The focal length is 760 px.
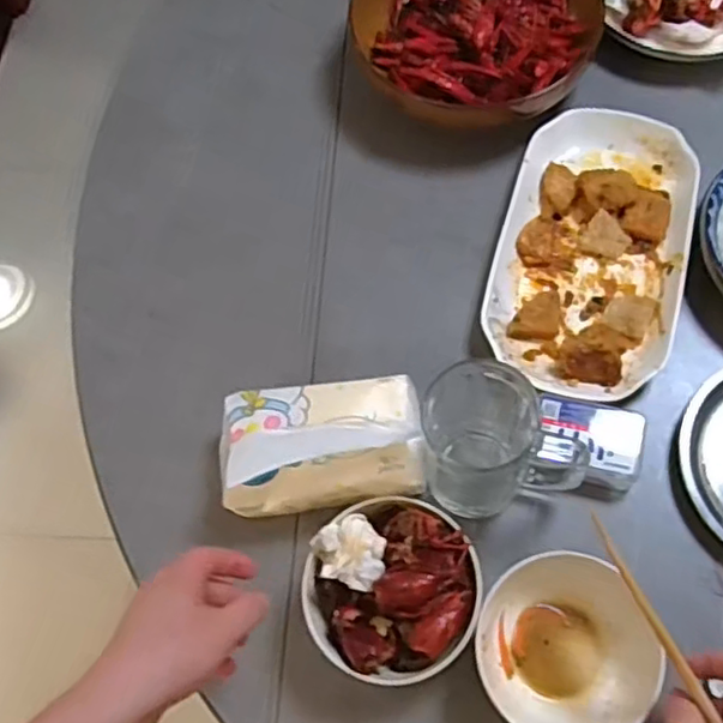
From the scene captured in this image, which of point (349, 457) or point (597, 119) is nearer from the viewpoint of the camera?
point (349, 457)

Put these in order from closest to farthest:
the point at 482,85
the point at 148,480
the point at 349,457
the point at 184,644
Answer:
1. the point at 184,644
2. the point at 349,457
3. the point at 148,480
4. the point at 482,85

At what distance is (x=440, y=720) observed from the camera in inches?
20.92

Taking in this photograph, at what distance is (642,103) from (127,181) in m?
0.495

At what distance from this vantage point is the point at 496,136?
2.233ft

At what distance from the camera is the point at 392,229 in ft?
2.262

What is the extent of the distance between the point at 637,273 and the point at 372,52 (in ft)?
1.089

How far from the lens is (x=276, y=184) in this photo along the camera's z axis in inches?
28.40

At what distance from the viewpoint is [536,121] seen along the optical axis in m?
0.670

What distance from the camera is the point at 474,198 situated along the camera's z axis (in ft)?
2.230

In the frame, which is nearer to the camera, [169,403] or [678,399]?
[678,399]

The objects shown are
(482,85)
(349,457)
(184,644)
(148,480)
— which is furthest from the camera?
(482,85)

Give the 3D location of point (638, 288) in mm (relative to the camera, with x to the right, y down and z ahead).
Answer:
(236, -62, 628)

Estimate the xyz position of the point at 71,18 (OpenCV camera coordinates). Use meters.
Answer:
(-0.800, -0.951, 2.162)

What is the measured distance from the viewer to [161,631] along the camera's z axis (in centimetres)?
41.1

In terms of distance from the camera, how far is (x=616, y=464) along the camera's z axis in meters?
0.553

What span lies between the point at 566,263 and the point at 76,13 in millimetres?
2004

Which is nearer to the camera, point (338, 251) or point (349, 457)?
point (349, 457)

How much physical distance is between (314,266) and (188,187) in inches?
5.61

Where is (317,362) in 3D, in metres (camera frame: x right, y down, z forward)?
(-0.037, 0.001, 0.650)

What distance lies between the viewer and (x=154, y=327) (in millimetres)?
684

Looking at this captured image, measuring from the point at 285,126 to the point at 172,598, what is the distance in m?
0.484

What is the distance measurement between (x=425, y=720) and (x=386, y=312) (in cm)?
32.2
